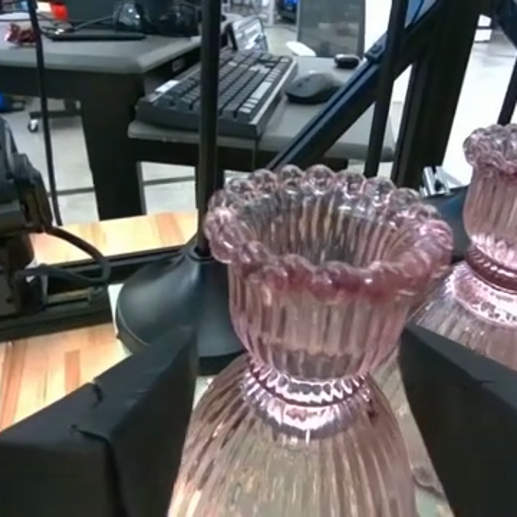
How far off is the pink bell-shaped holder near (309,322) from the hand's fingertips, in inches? 1.6
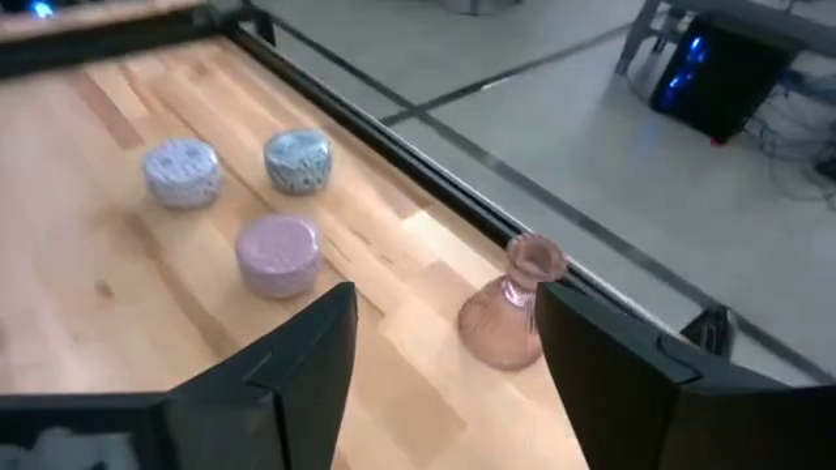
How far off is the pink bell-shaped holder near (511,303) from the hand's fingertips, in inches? 7.5
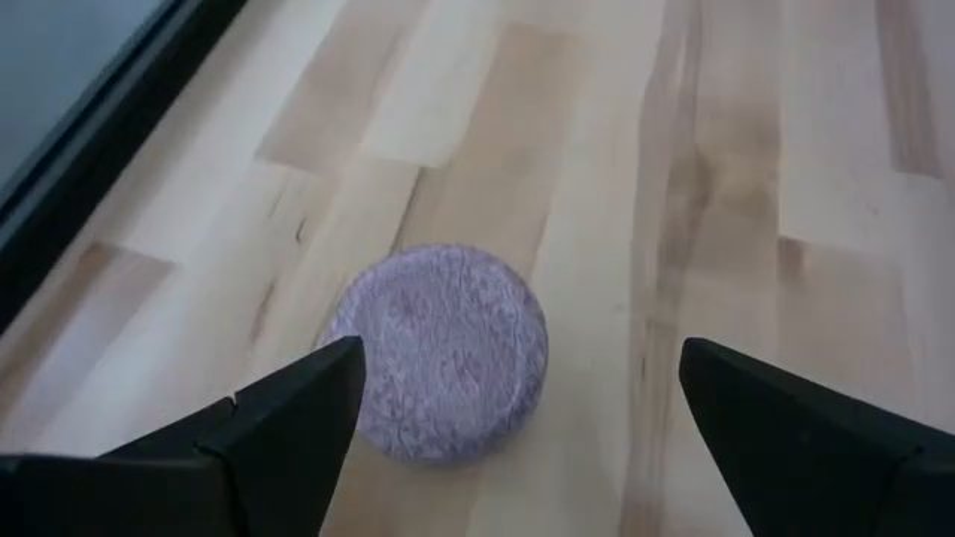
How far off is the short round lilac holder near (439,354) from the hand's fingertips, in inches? 1.0
